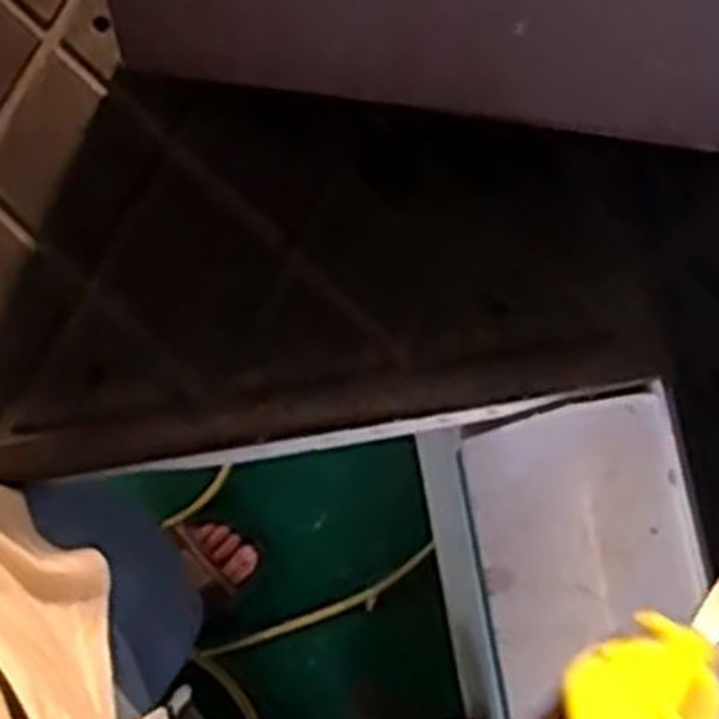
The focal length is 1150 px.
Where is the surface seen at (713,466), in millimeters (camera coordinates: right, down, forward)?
(193, 57, 636)

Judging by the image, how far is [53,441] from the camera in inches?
24.00

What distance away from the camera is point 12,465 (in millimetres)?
607

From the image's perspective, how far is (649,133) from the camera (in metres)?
0.630

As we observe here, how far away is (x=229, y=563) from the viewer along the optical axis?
4.711ft

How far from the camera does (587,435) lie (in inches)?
26.39

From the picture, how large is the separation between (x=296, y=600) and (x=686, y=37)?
41.26 inches

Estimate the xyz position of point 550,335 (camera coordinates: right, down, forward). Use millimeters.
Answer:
(104, -14, 629)

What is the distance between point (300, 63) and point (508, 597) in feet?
1.177

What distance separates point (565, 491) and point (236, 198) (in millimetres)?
255

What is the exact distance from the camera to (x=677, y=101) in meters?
0.599

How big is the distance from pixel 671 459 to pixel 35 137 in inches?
15.69

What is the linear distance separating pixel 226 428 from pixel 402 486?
85.3 cm

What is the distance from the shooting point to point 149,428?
0.611 m

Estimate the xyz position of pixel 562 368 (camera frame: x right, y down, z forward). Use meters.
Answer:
(0.110, 0.004, 0.629)

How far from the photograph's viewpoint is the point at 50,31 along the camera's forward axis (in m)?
0.651

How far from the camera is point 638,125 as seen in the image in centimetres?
62.5
